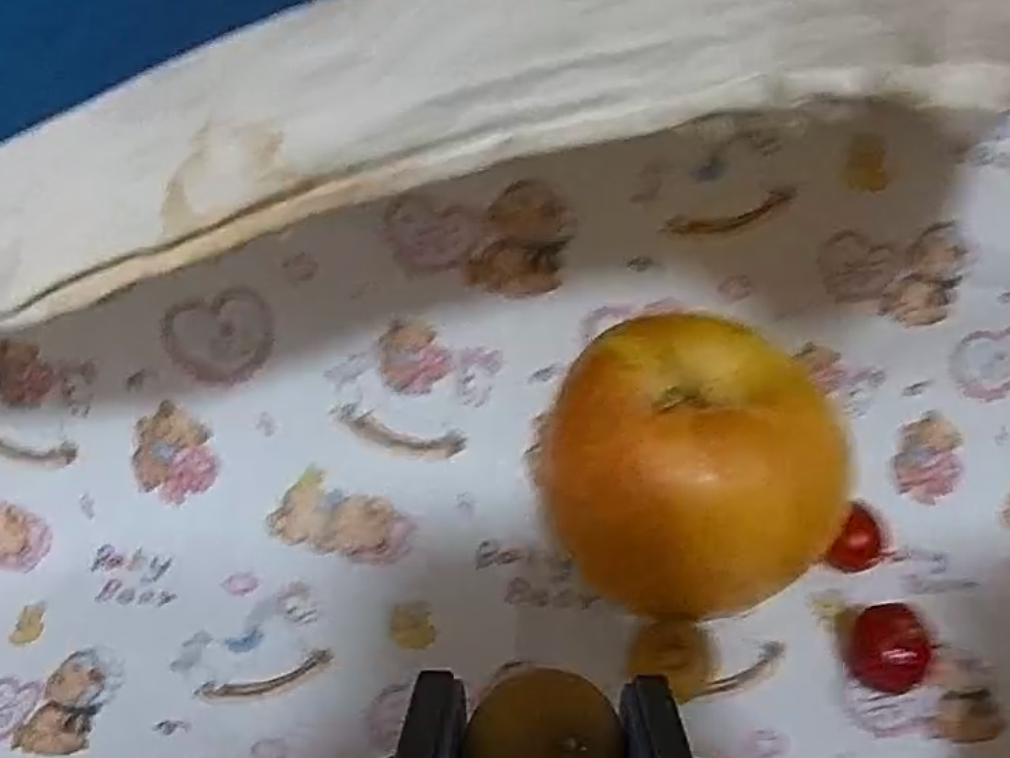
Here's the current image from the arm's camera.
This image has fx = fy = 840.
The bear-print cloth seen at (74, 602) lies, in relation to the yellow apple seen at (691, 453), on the left side of it in the image.
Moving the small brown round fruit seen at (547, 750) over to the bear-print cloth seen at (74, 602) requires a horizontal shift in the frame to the left.
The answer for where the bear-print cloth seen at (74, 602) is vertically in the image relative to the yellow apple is down.
